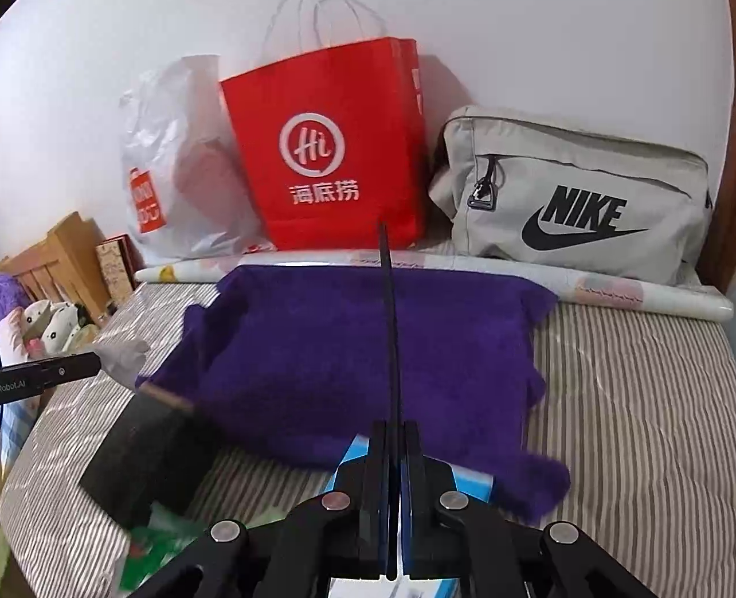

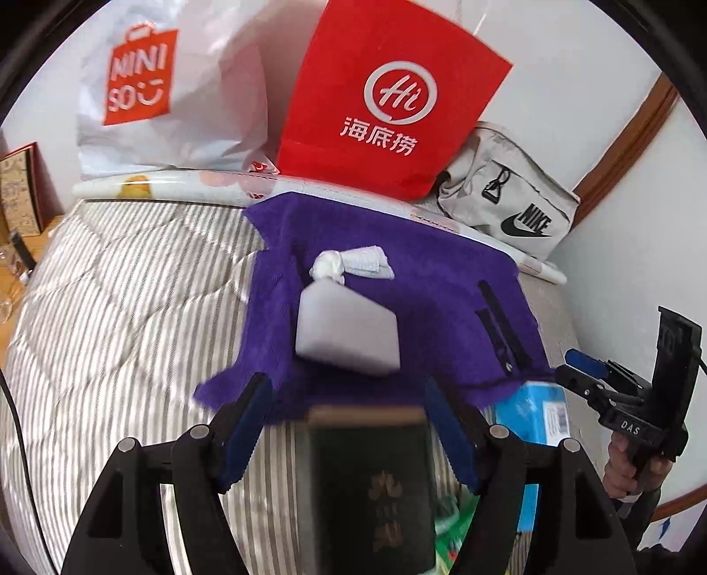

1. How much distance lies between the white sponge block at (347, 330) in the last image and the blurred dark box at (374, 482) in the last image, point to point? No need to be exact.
I get 10 cm.
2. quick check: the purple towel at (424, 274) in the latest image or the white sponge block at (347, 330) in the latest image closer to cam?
The white sponge block sits closer.
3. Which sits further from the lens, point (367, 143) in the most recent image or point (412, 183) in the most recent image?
That's point (412, 183) in the most recent image.
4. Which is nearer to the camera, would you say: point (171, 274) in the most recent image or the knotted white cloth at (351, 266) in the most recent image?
Point (171, 274) in the most recent image, by the look of it.
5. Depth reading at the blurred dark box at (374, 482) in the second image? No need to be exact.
13 cm from the camera.
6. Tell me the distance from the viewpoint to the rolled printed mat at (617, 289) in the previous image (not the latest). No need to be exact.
31 cm or so.
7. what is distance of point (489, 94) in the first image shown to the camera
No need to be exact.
I'd estimate 40 cm.
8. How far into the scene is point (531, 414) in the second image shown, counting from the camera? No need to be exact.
It's 21 cm away.
